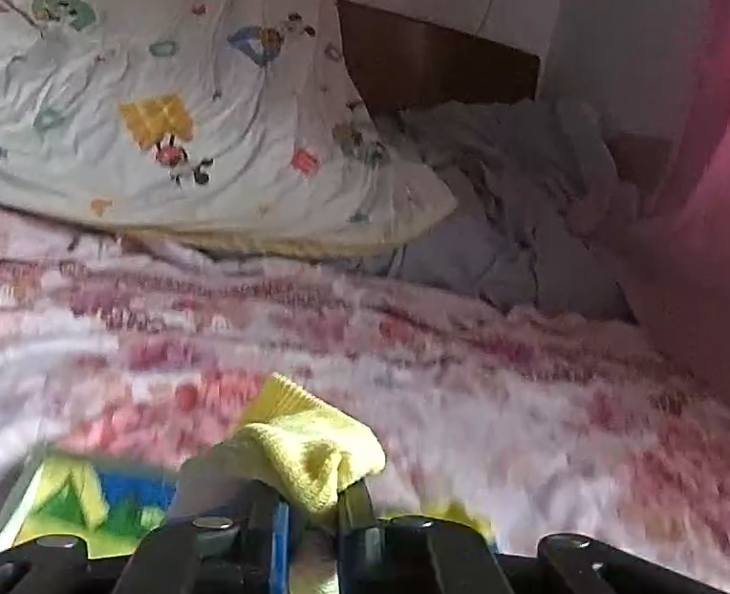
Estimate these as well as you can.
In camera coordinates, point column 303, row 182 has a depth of 1.090 meters.
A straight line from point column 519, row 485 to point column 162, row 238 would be 0.643 meters long.
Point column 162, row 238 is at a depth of 1.035 meters.
